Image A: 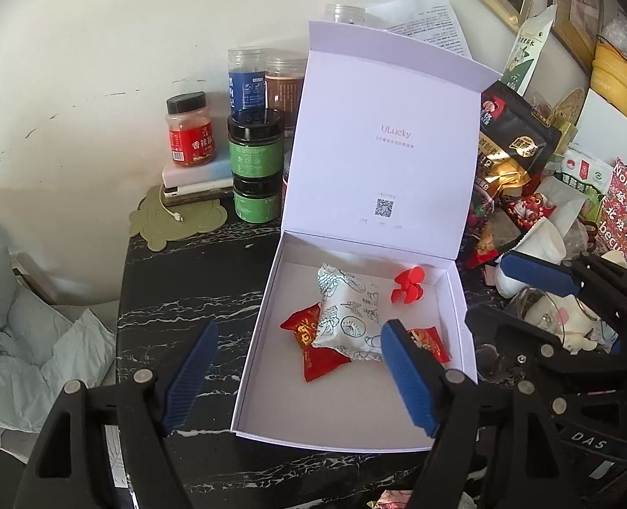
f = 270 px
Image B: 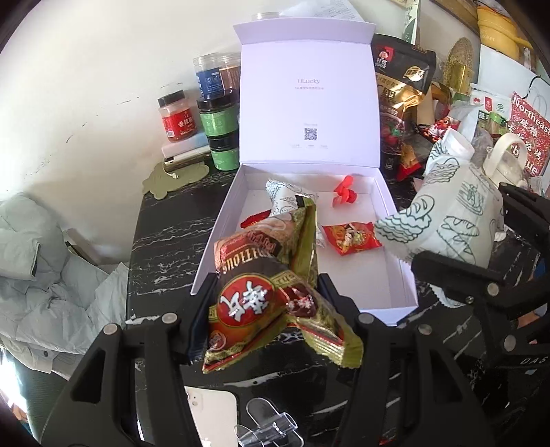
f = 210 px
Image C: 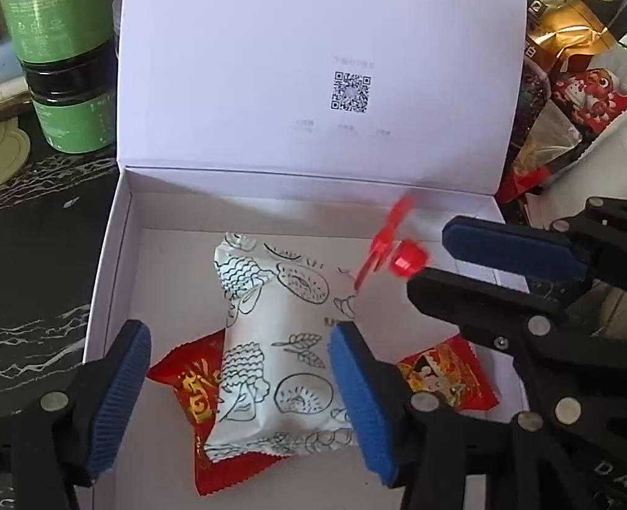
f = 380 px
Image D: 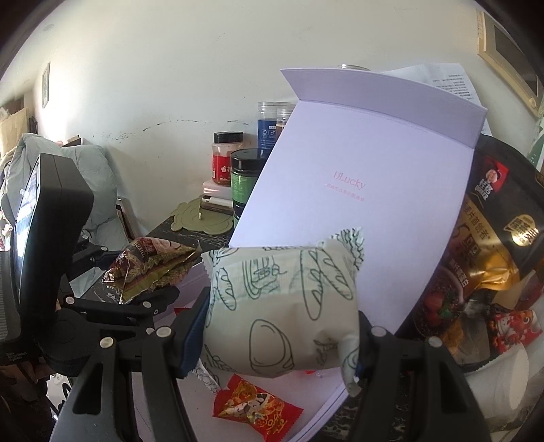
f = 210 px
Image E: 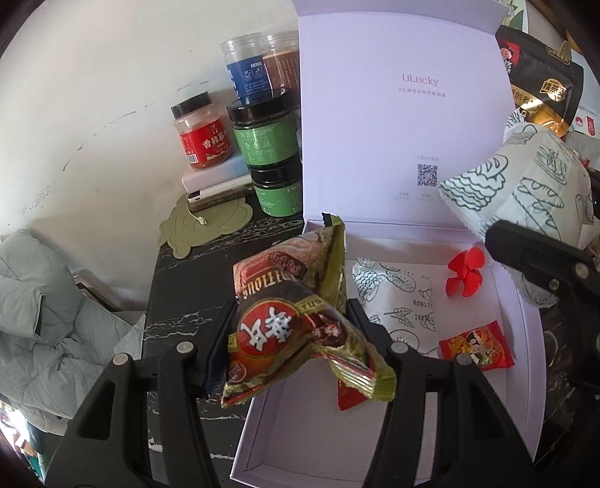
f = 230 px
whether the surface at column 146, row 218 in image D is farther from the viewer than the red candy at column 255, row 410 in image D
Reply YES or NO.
YES
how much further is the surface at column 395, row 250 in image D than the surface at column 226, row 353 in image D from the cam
Just about 8.0 cm.
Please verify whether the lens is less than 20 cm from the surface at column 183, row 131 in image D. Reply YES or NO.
NO
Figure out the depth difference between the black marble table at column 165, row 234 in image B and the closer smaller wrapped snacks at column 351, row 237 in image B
7.7 cm farther.
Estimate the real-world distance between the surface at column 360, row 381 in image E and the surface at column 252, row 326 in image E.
Roughly 4.1 cm in a straight line.
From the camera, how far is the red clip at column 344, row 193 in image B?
29.9 cm or so.
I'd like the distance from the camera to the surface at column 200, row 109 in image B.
About 32.8 cm from the camera.
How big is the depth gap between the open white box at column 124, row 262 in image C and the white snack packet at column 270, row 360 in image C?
Looks like 3.2 cm.
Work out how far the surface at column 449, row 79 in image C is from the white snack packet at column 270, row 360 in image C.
The distance is about 16.6 cm.
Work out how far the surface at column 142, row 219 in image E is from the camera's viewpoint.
Roughly 41.9 cm from the viewpoint.
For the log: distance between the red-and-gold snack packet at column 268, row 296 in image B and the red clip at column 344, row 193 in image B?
26.5 cm or so.
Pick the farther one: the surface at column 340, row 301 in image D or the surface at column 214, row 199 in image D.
The more distant is the surface at column 214, row 199 in image D.
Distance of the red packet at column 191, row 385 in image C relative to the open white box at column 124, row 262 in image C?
Roughly 7.1 cm.
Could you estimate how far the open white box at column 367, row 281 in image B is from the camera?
23.2 cm from the camera.
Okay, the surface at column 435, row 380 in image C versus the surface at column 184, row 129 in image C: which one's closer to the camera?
That would be the surface at column 184, row 129 in image C.
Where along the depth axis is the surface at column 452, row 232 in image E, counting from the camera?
17.6 cm or so.
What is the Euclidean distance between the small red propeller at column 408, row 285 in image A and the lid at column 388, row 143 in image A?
Approximately 16.8 cm.
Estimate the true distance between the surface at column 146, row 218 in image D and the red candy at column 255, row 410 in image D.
That's roughly 77.2 cm.
